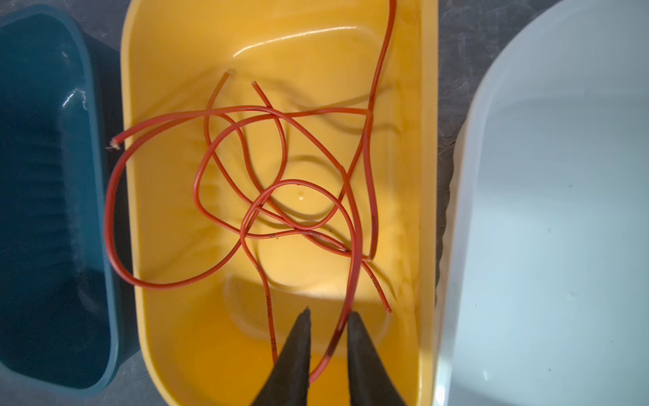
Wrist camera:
Horizontally in the image, which side of the gripper is the yellow tub located at column 303, row 47 on?
left
If the camera stays put, does the teal bin located at column 68, row 332 need to go right or left to end up horizontally centred?
right
Relative to the photo, should the yellow tub located at column 303, row 47 be pushed down or up so it arrives at the teal bin located at column 68, row 332?
down
